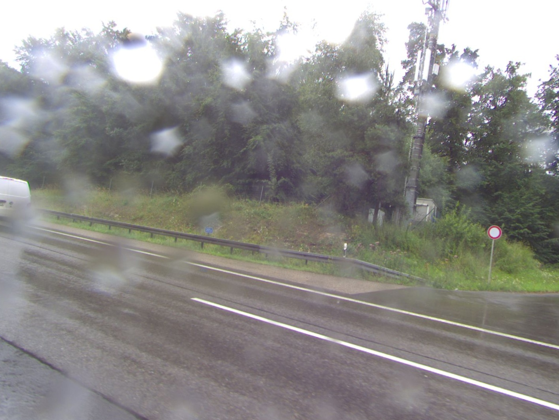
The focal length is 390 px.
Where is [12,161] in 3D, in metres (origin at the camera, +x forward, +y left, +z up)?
(57.41, 36.51, 6.28)

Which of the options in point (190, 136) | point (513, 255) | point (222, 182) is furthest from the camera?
point (190, 136)

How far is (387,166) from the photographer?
18.3m

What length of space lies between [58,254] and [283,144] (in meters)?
17.7

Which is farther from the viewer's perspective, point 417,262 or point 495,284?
point 417,262

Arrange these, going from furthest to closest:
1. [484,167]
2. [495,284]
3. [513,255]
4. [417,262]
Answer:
1. [484,167]
2. [513,255]
3. [417,262]
4. [495,284]

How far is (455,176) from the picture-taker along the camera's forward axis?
141 feet

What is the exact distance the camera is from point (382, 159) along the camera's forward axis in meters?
18.2

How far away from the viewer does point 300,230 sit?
19.3 m

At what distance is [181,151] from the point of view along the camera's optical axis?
34476 mm

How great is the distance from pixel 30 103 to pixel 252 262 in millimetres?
49444

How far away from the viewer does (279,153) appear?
85.4 feet

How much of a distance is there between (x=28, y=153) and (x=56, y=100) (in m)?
9.47

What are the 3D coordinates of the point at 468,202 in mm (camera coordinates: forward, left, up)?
(42531, -21377, 819)

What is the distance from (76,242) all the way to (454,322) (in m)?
12.9

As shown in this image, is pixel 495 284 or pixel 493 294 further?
pixel 495 284

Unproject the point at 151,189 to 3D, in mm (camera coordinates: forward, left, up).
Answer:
(32601, 10225, 1552)

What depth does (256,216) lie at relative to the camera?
70.2 ft

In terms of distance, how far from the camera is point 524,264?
22.7 meters

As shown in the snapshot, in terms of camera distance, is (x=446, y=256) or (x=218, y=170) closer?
(x=446, y=256)

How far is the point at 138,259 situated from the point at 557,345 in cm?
1090

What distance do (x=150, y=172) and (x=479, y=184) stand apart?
112 ft

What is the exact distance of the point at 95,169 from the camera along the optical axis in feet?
132
